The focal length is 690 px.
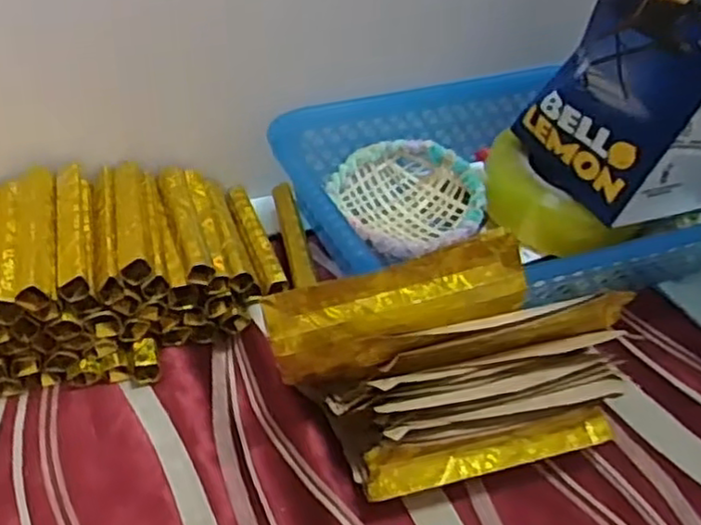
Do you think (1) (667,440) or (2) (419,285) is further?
(1) (667,440)

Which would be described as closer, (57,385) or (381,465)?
(381,465)

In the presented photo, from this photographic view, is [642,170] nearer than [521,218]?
Yes

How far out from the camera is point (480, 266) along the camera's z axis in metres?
0.425

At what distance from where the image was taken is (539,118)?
1.854 ft

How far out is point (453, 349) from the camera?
41.7cm

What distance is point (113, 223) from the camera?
47.2 centimetres

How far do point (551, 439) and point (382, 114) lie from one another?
11.88 inches

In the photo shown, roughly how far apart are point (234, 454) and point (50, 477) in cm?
11.5

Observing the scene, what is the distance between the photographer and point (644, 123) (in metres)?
0.495

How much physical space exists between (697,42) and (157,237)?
371mm

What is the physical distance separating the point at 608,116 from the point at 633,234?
5.24 inches

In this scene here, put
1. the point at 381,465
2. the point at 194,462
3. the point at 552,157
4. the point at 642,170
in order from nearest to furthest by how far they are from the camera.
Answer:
the point at 381,465, the point at 194,462, the point at 642,170, the point at 552,157

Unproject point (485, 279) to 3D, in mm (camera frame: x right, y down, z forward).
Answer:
(77, 9, 428)

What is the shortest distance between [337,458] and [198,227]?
0.188 metres

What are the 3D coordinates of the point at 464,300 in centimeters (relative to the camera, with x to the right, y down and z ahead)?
(6.4, 2.1, 42.0)

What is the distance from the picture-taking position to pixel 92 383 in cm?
46.6

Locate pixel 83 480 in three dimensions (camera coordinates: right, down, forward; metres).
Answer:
(-0.166, 0.135, 0.419)

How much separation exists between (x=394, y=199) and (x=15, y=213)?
1.022ft

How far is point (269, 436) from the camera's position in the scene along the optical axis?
45.9cm

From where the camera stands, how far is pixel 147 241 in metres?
0.462

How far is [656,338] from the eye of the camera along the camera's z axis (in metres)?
0.535

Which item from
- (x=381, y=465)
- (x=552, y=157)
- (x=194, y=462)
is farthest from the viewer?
(x=552, y=157)
